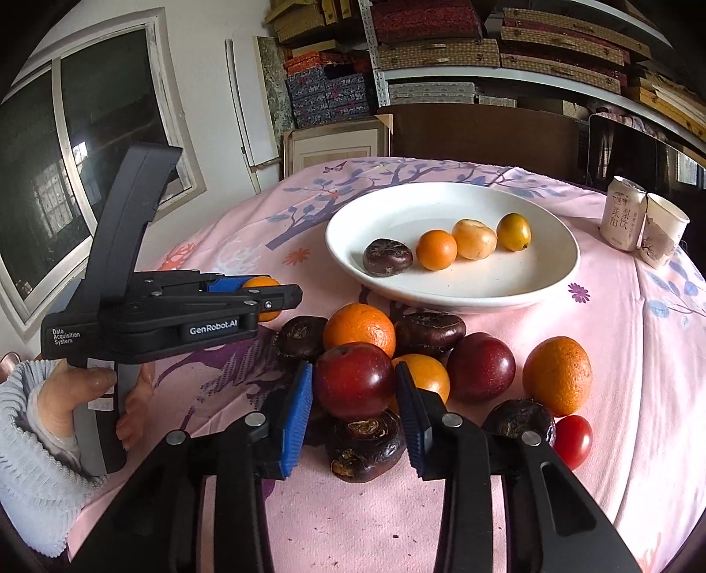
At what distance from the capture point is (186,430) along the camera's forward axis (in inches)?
6.01

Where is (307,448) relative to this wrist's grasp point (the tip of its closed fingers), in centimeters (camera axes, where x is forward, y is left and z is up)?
(1.0, 2.9, -4.9)

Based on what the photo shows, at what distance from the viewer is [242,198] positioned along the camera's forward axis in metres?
1.318

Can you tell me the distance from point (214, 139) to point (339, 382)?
1.444 m

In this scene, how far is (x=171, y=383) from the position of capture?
188 mm

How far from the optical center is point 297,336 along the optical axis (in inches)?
6.94

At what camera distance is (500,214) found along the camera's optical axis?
0.975ft

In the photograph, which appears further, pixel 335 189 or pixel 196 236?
pixel 335 189

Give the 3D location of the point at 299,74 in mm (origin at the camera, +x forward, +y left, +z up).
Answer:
(1132, 319, 1300)

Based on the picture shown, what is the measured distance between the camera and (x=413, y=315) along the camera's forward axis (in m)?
0.169

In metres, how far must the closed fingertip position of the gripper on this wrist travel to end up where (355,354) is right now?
0.017

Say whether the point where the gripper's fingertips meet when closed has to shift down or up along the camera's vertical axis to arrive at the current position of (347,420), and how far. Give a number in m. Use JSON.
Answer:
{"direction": "down", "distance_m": 0.020}

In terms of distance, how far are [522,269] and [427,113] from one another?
107.4cm

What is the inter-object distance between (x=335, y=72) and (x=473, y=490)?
1714mm

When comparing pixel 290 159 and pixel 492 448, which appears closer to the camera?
pixel 492 448

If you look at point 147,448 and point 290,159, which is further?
point 290,159

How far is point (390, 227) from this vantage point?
1.024 feet

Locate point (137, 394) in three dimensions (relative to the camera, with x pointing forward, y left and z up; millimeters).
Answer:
(119, 133, -57)

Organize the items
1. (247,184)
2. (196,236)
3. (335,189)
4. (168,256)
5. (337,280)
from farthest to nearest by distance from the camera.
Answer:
(247,184) > (335,189) > (196,236) > (168,256) > (337,280)

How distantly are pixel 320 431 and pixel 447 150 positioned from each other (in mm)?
1185

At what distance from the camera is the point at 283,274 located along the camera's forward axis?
0.921 feet

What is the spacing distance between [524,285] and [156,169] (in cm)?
26.3

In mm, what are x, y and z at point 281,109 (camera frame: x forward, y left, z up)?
(1267, 433, 1127)

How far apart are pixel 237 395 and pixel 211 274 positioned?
97 millimetres

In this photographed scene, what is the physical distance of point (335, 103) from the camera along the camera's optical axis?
1.179 meters

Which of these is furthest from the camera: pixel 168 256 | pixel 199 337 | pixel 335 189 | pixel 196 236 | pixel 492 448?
pixel 335 189

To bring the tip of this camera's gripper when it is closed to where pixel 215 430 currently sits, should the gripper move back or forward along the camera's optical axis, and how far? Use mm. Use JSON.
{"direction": "forward", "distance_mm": 23}
